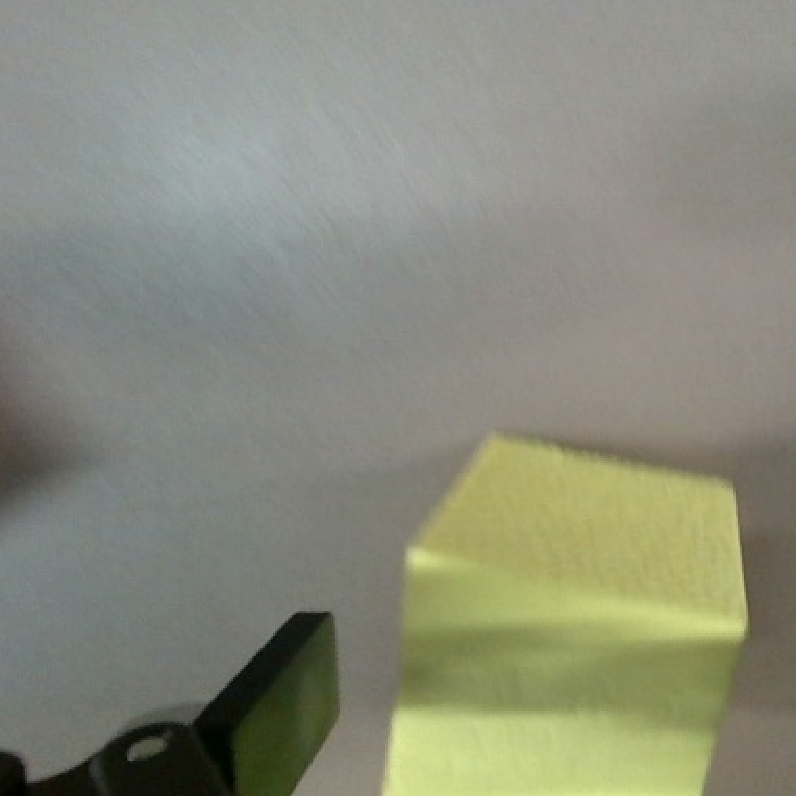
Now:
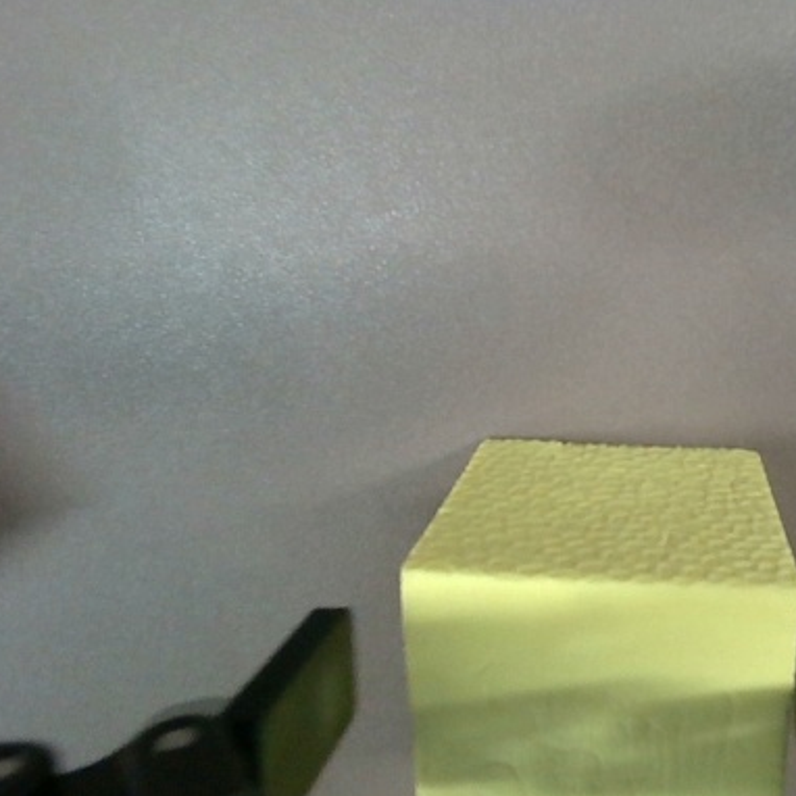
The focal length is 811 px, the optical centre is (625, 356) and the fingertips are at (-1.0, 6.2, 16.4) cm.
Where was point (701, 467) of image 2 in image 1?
[680, 492]
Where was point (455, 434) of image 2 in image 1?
[460, 422]
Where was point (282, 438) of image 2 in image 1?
[290, 416]
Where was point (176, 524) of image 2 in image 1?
[184, 486]
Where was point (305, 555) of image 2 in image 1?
[306, 530]
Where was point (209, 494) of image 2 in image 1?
[217, 462]
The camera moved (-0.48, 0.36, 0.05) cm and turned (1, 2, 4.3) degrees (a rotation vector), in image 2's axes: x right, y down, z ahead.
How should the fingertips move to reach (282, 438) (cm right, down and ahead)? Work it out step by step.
Match in image 1: (290, 416)
Lens distortion: small
Without the rotation = (290, 416) rotated by (-1, -2, -4.3) degrees = (262, 458)
Parallax in x = 262 − 282 = -20 px
Pixels from centre = 262 − 625 = -363 px
Depth = (focal length × move right − pixels from centre × move ahead) ÷ parallax = (811 × (-0.48) − (-363) × 0.05) ÷ (-20) = (-389.28 − (-18.15)) ÷ (-20) = -371.13 ÷ (-20) = 18.6 cm
Right of the camera = (x − centre x) × depth ÷ focal length = (282 − 625) × 18.6 ÷ 811 = -7.9 cm
Down from the camera = (y − centre y) × depth ÷ focal length = (438 − 356) × 18.6 ÷ 811 = 1.9 cm
From the fingertips = (right, down, depth) − fingertips = (-7.9, 1.9, 18.6) − (-1.0, 6.2, 16.4) = (-6.9, -4.3, 2.2) cm
Would closing now pinch that exact spot? no
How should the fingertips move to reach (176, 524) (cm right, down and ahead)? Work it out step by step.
Match in image 1: (184, 486)
Lens distortion: small
Without the rotation = (184, 486) rotated by (-1, -2, -4.3) degrees = (157, 538)
Parallax in x = 157 − 176 = -19 px
Pixels from centre = 157 − 625 = -468 px
Depth = (focal length × move right − pixels from centre × move ahead) ÷ parallax = (811 × (-0.48) − (-468) × 0.05) ÷ (-19) = (-389.28 − (-23.4)) ÷ (-19) = -365.88 ÷ (-19) = 19.3 cm
Right of the camera = (x − centre x) × depth ÷ focal length = (176 − 625) × 19.3 ÷ 811 = -10.7 cm
Down from the camera = (y − centre y) × depth ÷ focal length = (524 − 356) × 19.3 ÷ 811 = 4.0 cm
From the fingertips = (right, down, depth) − fingertips = (-10.7, 4.0, 19.3) − (-1.0, 6.2, 16.4) = (-9.7, -2.2, 2.9) cm
Would closing now pinch that exact spot? no
